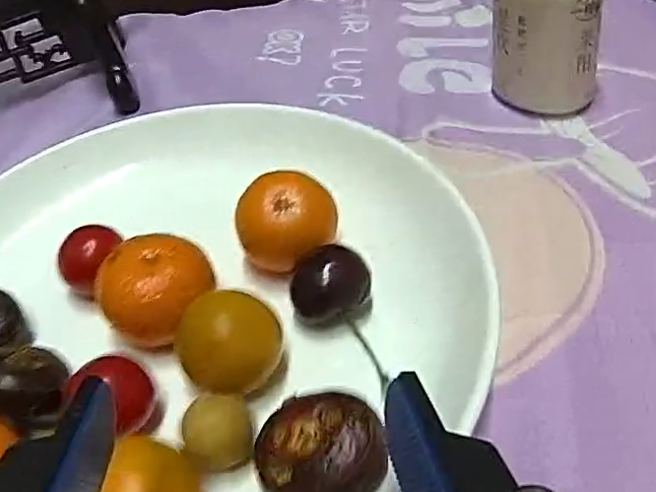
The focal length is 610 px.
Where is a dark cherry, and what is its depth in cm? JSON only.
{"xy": [330, 284], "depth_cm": 21.2}
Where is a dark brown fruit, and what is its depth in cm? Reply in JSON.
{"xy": [321, 453], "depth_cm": 16.0}
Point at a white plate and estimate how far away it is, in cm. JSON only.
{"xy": [420, 222], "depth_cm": 23.4}
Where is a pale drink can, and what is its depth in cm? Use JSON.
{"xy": [547, 26], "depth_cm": 28.1}
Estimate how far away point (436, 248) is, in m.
0.22
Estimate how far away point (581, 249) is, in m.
0.23
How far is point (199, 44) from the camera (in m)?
0.46
